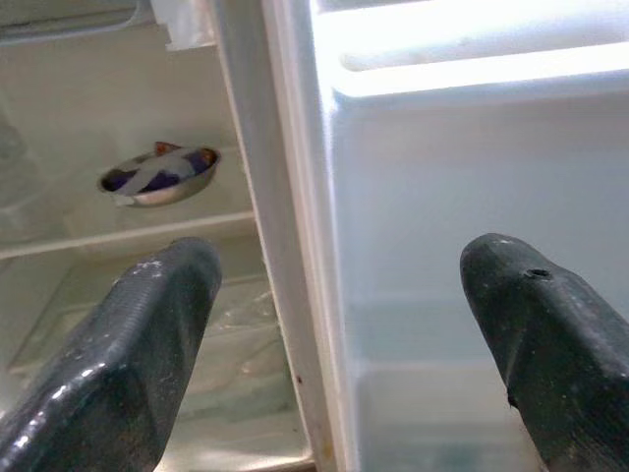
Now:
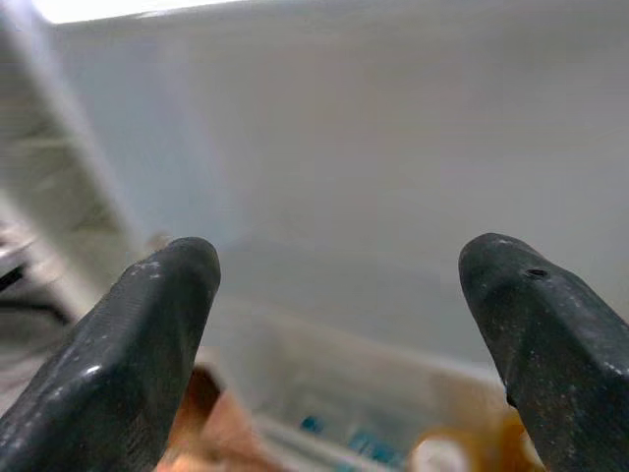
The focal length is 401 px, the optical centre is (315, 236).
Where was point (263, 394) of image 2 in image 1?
[372, 454]
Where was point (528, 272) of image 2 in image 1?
on the gripper
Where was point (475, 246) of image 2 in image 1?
on the gripper
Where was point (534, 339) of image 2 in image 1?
on the gripper
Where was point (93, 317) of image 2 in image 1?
on the gripper
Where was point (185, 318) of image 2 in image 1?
on the gripper
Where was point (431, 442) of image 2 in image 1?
hidden
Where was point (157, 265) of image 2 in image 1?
on the gripper
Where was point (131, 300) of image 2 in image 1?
on the gripper
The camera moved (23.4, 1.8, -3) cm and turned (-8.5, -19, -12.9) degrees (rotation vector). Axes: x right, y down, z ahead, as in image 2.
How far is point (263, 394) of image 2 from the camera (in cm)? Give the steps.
Same point in image 1: (372, 454)
Lens distortion: small
With the camera's turn undone = (372, 454) rotated by (8.5, 19, 12.9) degrees = (462, 419)
Shift in x = 462 - 263 = 199 px
Pixels from centre = 462 - 315 = 147 px
Depth = (focal length * move right - pixels from centre * move ahead) / shift = (401 * 23.4 - 147 * (-3)) / 199 = (9383.4 - (-441)) / 199 = 9824.4 / 199 = 49.4 cm
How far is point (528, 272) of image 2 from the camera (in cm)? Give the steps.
Same point in image 1: it moves with the camera, so can't triangulate
Depth: about 7.8 cm
